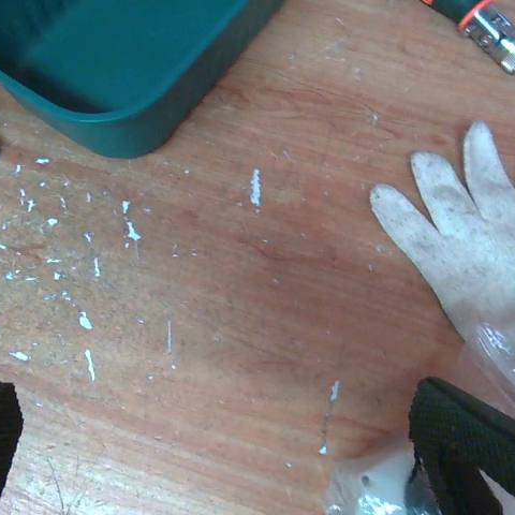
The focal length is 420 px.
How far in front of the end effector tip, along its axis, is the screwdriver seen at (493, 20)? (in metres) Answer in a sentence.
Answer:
The forward offset of the screwdriver seen at (493, 20) from the gripper's fingertips along the gripper's axis is 0.278 m.
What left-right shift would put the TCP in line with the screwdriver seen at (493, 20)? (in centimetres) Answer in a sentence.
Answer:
Relative to the jaws, the side-to-side position of the screwdriver seen at (493, 20) is 19.9 cm right.
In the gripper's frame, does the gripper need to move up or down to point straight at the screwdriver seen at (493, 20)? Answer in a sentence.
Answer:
In the gripper frame, the vertical direction toward the screwdriver seen at (493, 20) is up.
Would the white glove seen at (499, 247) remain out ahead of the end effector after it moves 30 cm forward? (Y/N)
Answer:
N
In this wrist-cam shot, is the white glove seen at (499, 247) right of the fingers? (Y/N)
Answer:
Y
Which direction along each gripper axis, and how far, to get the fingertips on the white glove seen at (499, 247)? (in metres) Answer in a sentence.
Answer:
The TCP reaches the white glove seen at (499, 247) after a tool-frame translation of 0.177 m right, 0.040 m down and 0.166 m forward.
